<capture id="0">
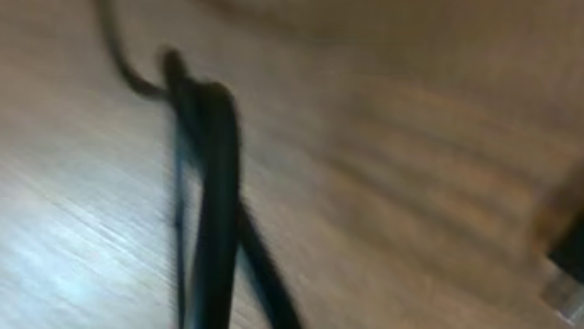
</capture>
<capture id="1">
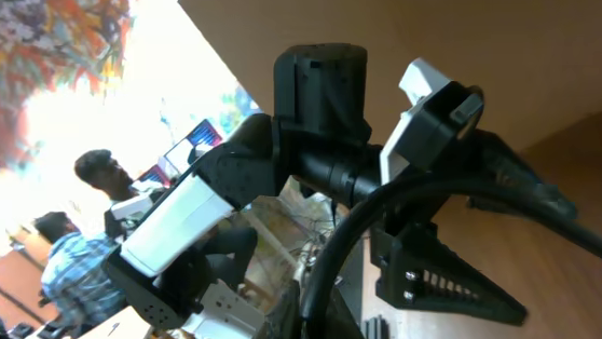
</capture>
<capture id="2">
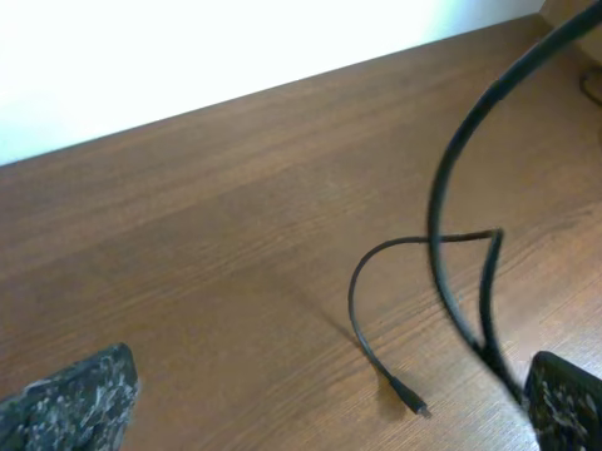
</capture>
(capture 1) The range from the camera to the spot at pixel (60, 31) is 97.7 in.
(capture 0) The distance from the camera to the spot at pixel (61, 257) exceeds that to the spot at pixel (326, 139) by 2.7 in.
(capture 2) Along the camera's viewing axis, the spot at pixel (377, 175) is 22.6 in out.
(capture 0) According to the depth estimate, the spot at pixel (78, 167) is 10.3 in from the camera.
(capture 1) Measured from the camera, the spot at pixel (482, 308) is 7.7 in away.
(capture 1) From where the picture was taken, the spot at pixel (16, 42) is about 101.5 in away.
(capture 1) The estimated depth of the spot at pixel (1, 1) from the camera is 97.0 in.
